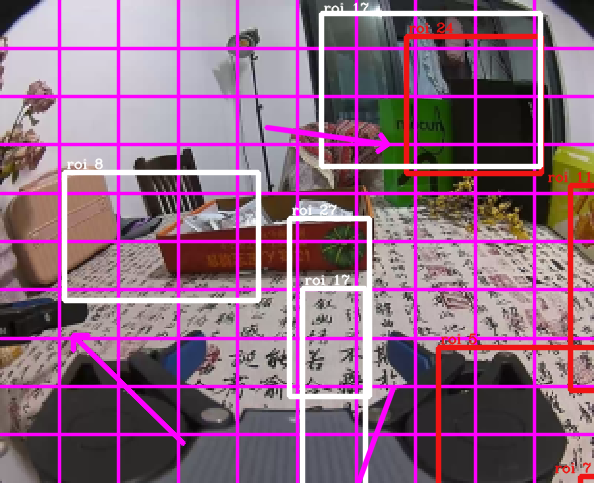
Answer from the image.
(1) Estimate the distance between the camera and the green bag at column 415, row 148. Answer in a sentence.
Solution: The camera sees the green bag at column 415, row 148 at a depth of 55.9 cm.
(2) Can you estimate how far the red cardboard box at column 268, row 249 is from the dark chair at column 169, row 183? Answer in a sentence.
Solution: The 3D distance between the dark chair at column 169, row 183 and the red cardboard box at column 268, row 249 comes to 98.7 cm.
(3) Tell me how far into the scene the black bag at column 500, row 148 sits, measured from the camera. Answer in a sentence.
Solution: Looking through the camera, the black bag at column 500, row 148 is about 45.1 cm away.
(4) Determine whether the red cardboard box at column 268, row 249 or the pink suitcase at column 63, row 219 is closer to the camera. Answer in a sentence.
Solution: Between the red cardboard box at column 268, row 249 and the pink suitcase at column 63, row 219, the one that comes first in depth is the red cardboard box.
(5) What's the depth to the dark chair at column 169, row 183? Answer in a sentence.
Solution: The estimated depth of the dark chair at column 169, row 183 from the camera is 111.4 cm.
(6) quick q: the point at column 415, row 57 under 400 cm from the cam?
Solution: Yes.
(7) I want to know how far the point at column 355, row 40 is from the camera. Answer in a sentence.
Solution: The depth at the point at column 355, row 40 is 155.0 cm.
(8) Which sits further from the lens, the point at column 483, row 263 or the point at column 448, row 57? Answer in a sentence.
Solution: Comparing how far the point at column 448, row 57 and the point at column 483, row 263 are from the camera, the farther is the point at column 448, row 57.
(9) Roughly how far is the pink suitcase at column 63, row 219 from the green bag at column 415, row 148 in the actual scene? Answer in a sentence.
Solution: Measured in 3D, the distance from the pink suitcase at column 63, row 219 to the green bag at column 415, row 148 is 85.9 cm.
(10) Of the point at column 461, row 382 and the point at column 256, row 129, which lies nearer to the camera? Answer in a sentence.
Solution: When the point at column 461, row 382 and the point at column 256, row 129 are compared by distance to the camera, the closer is the point at column 461, row 382.
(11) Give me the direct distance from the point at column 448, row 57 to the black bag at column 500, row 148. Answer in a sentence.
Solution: The point at column 448, row 57 and the black bag at column 500, row 148 are 234.6 cm apart.
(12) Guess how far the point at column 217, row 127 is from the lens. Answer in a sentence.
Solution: Seen from the camera, the point at column 217, row 127 lies at a depth of 159.0 cm.
